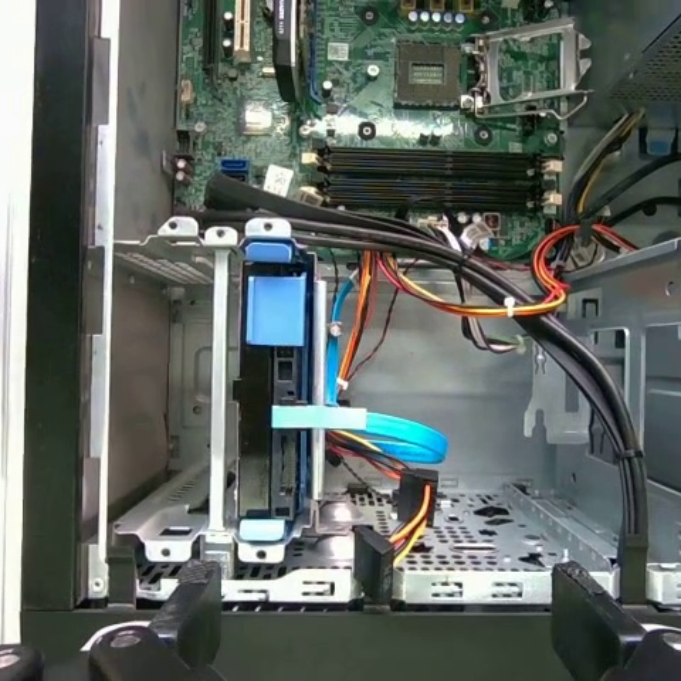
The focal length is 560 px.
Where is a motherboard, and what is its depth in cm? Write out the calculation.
Location: (356, 105)
Endpoints: (178, 124), (561, 131)
Apparent span = √((561 − 178)² + (131 − 124)²) = 383 px
Physical span ≈ 24.4 cm
Depth = focal length × physical span / apparent span = 560 × 24.4 / 383 = 35.7 cm
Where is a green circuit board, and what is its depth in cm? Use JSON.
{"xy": [233, 112], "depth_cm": 35.3}
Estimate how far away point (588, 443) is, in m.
0.32
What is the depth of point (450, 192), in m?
0.35
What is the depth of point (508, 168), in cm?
35.3
